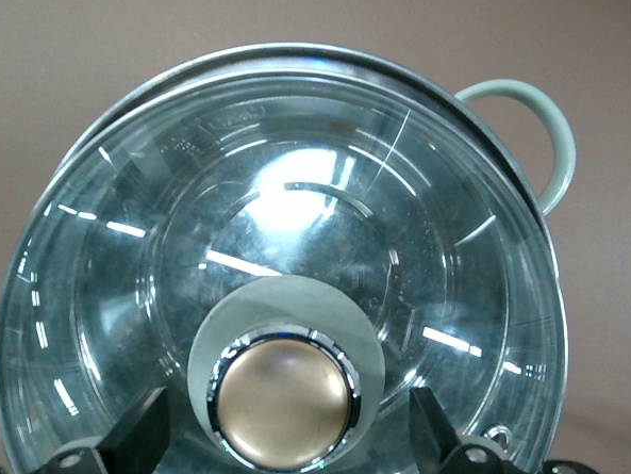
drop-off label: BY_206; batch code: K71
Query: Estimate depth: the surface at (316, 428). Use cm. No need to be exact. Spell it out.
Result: Twelve centimetres
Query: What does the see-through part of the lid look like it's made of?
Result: It looks like it's made of clear glass.
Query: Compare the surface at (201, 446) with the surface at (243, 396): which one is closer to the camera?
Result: The surface at (243, 396)
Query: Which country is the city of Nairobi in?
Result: Nairobi is in Kenya.
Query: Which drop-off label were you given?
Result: BY_206
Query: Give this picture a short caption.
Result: Covered pot seen from above
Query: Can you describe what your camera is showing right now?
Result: A pot with a clear lid and a round, gold-topped knob sits on a plain brownish surface, with parts of a black gripper at the bottom edge.
